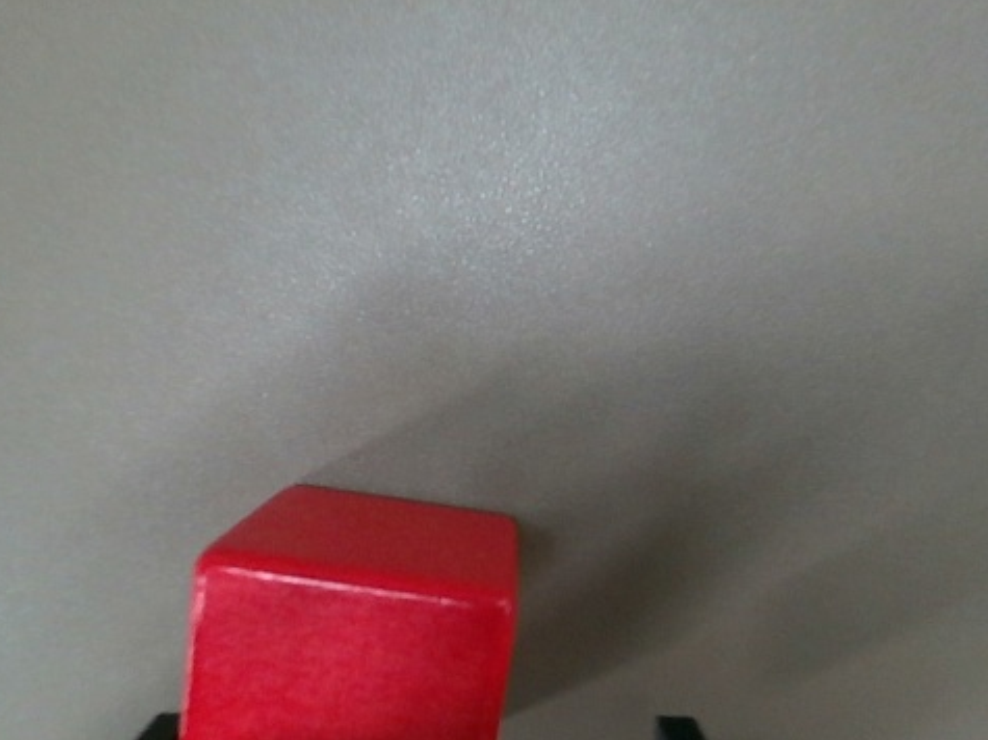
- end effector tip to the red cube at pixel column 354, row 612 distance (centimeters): 6
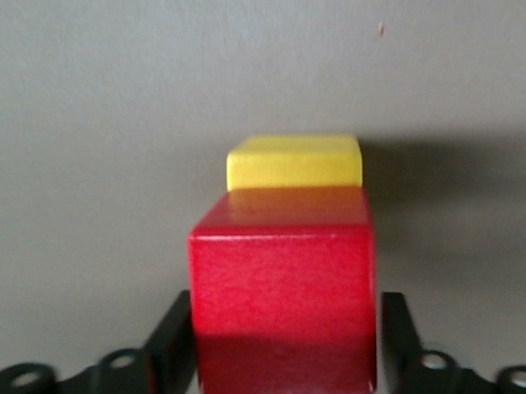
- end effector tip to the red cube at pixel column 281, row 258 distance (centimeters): 5
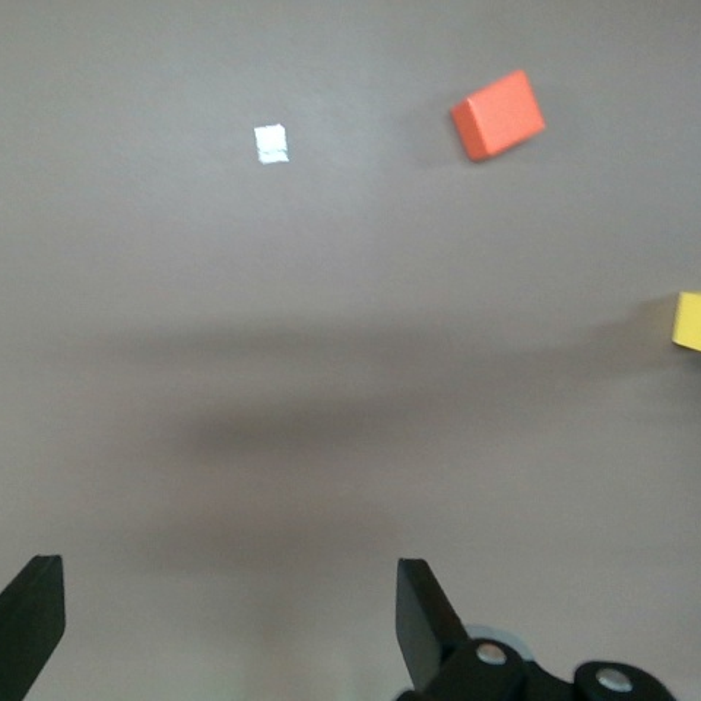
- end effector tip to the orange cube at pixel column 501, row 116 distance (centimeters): 44
